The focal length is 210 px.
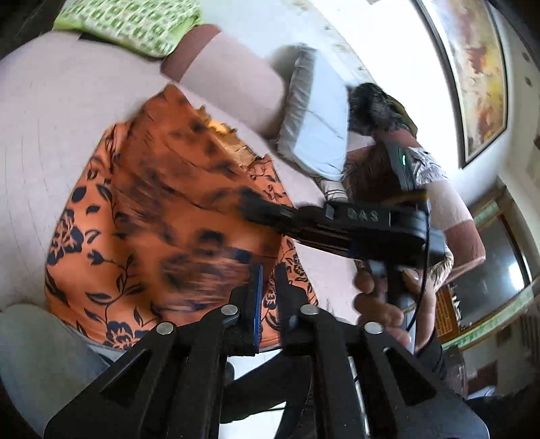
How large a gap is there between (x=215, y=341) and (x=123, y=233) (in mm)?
209

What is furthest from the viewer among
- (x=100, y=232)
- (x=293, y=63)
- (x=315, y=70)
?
(x=293, y=63)

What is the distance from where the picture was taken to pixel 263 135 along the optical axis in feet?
2.514

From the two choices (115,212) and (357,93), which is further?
(357,93)

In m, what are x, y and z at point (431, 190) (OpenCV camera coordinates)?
(0.664, -0.122, 0.638)

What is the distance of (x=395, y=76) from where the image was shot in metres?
0.789

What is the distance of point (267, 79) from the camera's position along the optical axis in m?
0.656

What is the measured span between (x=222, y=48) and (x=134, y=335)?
0.811m

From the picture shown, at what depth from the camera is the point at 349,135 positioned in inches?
37.63

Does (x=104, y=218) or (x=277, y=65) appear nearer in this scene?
(x=104, y=218)

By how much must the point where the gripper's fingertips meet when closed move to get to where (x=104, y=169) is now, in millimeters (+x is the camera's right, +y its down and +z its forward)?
(-230, -108, 90)

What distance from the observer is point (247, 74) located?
1.991 feet

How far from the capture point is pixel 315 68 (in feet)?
2.139

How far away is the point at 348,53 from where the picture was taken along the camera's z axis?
0.734 metres

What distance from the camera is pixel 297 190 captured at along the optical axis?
2.294 feet

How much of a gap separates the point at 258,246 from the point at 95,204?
0.214m

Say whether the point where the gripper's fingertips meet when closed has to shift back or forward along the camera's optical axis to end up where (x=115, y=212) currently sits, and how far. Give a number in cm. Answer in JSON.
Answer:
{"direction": "forward", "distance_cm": 7.8}

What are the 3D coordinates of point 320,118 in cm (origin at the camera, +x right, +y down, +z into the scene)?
(20.2, -38.8, 70.3)

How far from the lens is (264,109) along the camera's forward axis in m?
0.692

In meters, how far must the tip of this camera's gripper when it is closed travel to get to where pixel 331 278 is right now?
0.477

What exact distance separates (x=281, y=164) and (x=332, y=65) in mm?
646

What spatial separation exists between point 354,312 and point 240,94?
81.2 cm

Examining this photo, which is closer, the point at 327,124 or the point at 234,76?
the point at 234,76

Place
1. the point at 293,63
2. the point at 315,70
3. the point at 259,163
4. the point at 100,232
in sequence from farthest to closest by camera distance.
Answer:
1. the point at 293,63
2. the point at 315,70
3. the point at 259,163
4. the point at 100,232

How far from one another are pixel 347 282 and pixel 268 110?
668mm

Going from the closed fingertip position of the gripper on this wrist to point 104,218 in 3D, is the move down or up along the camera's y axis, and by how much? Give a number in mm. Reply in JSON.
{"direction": "up", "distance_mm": 38}

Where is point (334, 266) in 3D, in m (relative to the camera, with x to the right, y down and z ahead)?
(0.206, 0.141, 0.604)
